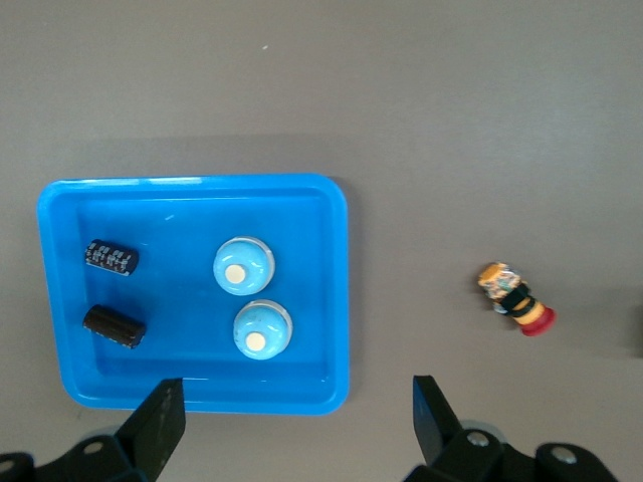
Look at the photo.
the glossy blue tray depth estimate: 0.432 metres.
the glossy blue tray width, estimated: 0.329 metres.
